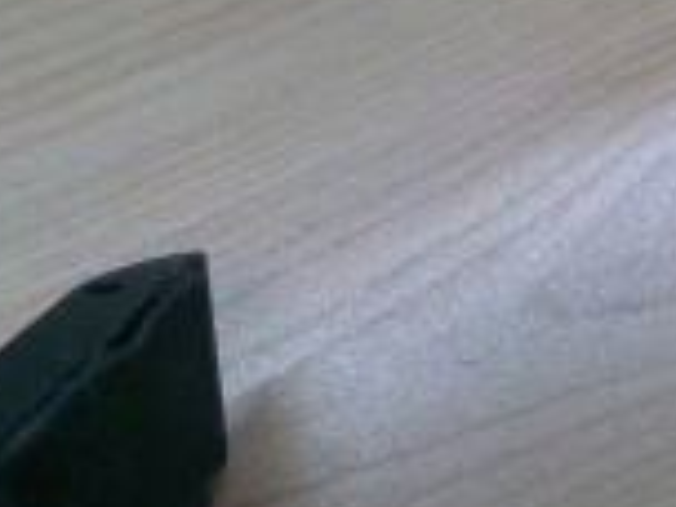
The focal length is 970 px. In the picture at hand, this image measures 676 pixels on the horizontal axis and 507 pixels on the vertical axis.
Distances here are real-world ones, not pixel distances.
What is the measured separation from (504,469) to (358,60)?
58mm

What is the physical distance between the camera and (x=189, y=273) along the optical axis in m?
0.090

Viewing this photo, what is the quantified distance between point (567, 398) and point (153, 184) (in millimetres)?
57

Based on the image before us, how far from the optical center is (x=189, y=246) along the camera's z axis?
4.70 inches

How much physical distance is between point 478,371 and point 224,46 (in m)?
0.057

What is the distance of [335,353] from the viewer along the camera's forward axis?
0.110 metres

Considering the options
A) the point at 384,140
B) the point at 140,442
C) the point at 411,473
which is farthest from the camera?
the point at 384,140

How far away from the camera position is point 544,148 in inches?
4.66

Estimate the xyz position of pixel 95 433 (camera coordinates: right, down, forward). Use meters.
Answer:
(-0.017, 0.013, 0.074)

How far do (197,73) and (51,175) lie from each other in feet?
0.073

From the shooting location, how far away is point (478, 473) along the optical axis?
101mm

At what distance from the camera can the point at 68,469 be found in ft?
0.231

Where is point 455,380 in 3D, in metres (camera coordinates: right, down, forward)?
(0.013, 0.014, 0.106)

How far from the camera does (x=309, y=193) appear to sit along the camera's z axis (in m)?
0.121

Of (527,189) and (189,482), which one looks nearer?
(189,482)

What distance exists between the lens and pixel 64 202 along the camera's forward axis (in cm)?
12.5

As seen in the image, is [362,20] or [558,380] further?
[362,20]

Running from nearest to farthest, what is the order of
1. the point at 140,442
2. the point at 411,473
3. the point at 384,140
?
the point at 140,442, the point at 411,473, the point at 384,140

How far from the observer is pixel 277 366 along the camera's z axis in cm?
11.0

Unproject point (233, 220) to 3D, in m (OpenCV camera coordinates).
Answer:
(-0.012, -0.004, 0.120)

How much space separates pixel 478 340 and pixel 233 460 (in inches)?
1.15

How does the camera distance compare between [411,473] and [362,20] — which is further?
[362,20]
